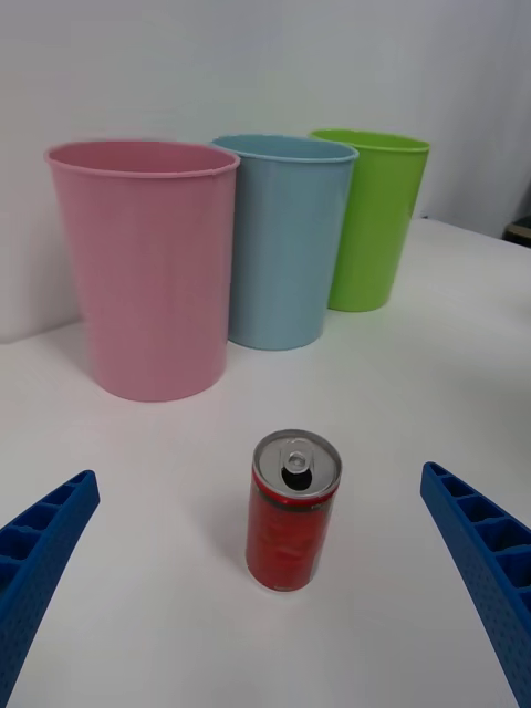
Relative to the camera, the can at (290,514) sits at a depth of 24.2 cm.
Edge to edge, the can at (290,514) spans 4.8 cm.
